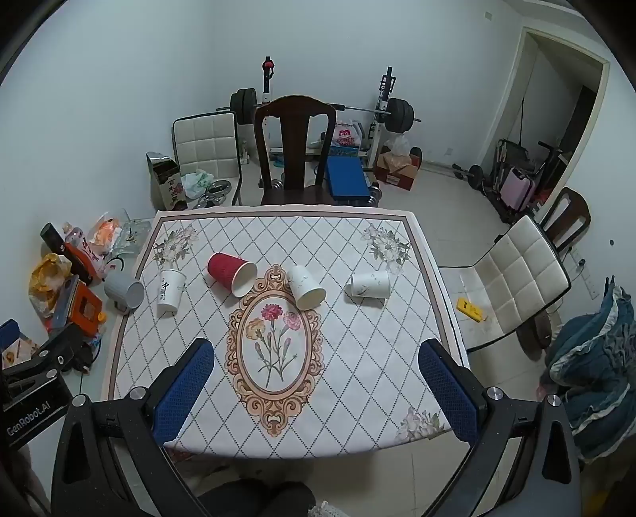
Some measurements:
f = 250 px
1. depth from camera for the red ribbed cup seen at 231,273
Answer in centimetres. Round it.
around 53 cm
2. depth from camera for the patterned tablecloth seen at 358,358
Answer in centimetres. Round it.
around 52 cm
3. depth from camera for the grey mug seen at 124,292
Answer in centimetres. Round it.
around 48 cm
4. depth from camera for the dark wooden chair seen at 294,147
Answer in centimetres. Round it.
around 121 cm
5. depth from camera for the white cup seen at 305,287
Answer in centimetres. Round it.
around 54 cm
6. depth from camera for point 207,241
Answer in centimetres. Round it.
around 68 cm
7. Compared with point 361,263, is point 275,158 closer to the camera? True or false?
false
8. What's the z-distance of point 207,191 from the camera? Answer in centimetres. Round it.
around 127 cm
